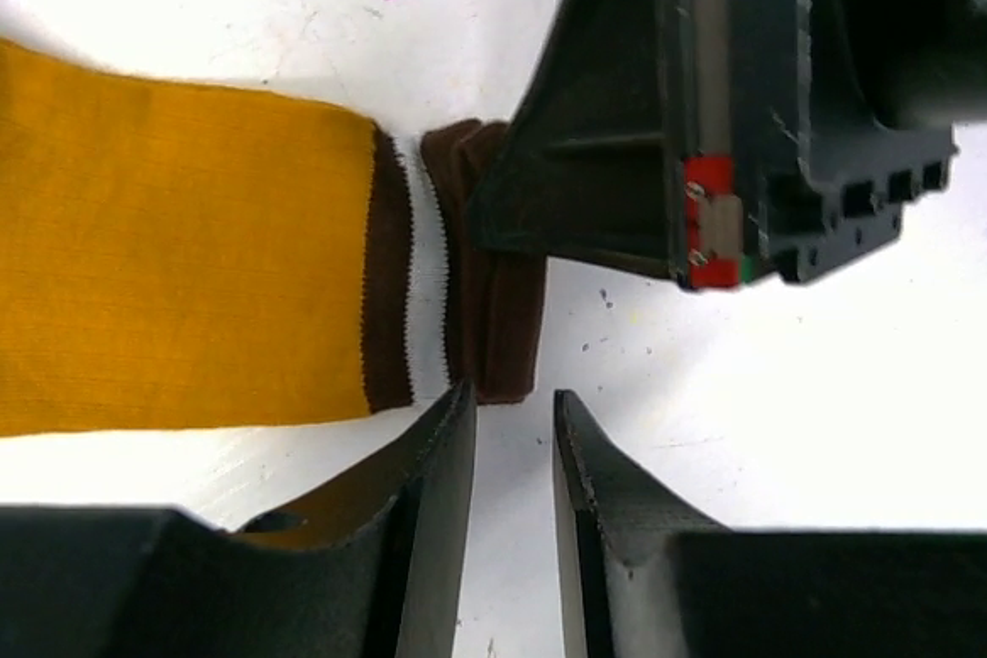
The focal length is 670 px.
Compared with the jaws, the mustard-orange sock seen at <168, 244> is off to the left.
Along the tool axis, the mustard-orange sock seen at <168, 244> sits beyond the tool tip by 3 centimetres.
